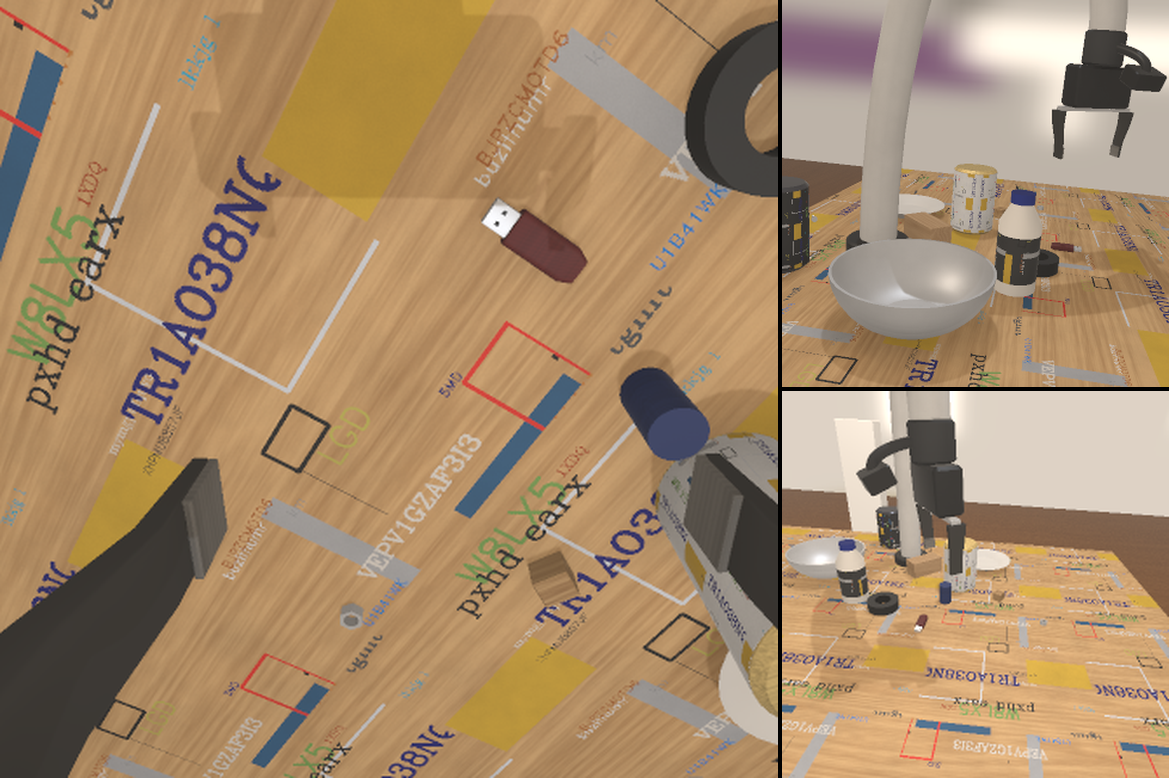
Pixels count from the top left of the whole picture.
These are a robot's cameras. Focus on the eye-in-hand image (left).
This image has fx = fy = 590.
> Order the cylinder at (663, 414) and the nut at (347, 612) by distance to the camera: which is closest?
the cylinder
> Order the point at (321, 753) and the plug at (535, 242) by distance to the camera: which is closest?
the plug at (535, 242)
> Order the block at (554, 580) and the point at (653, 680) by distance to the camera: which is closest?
the block at (554, 580)
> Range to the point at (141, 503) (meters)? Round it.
approx. 0.33 m
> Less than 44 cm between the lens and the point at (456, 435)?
yes
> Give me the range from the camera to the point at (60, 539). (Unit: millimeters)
approx. 345 mm
